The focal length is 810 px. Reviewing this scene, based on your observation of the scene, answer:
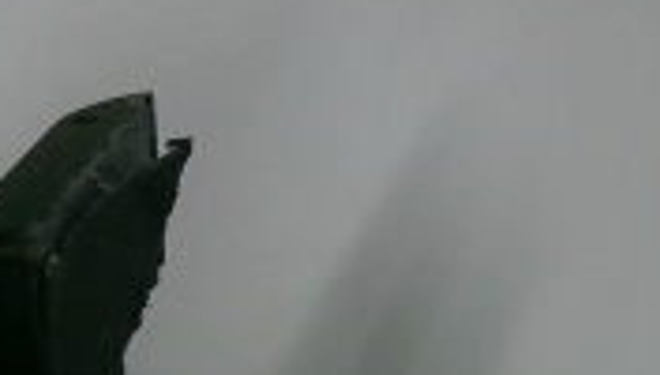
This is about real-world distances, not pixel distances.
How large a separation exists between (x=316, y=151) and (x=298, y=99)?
0.59 inches

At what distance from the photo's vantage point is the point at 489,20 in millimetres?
213

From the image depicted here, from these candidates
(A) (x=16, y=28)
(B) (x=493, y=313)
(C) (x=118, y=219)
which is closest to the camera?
(C) (x=118, y=219)

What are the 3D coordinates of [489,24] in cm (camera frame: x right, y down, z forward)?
(4.3, -4.4, 21.2)

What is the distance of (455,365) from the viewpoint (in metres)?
0.17

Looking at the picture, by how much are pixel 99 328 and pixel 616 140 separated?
0.15 metres

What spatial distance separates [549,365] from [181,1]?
124 mm

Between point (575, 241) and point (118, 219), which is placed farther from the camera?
point (575, 241)

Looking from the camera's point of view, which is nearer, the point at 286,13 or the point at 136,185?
the point at 136,185

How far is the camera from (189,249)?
17.9 centimetres

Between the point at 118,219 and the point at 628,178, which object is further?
the point at 628,178

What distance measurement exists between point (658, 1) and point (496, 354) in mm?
114

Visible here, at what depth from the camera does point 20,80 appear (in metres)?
0.19

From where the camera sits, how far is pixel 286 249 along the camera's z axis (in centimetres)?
18.1

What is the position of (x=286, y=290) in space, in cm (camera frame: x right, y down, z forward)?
(-0.9, 2.1, 17.6)

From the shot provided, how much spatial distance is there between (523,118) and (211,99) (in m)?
0.08

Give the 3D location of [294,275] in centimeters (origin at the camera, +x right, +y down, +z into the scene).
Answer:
(-0.7, 1.9, 17.8)

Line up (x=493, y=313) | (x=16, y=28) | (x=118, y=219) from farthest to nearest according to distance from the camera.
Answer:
(x=16, y=28) > (x=493, y=313) > (x=118, y=219)

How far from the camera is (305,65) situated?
0.662 feet

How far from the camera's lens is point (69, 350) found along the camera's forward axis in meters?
0.07

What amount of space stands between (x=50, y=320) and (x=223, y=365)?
10.2 centimetres

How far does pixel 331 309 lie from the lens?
17.6 cm

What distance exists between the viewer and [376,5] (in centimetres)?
21.2
